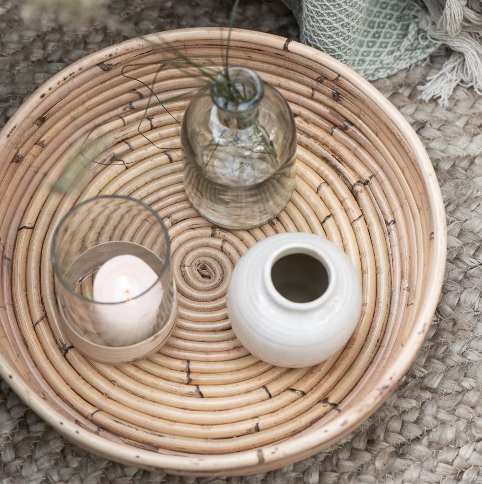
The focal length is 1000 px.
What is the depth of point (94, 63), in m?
0.86
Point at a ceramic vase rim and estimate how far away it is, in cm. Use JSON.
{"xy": [299, 250], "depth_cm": 77.9}
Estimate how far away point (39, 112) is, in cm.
85.4
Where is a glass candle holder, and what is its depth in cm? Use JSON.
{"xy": [114, 278], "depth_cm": 82.5}
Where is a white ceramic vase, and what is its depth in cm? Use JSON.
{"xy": [294, 300], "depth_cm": 81.7}
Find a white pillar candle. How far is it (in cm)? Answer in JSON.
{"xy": [128, 305], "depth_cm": 76.5}
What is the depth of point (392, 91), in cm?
100.8
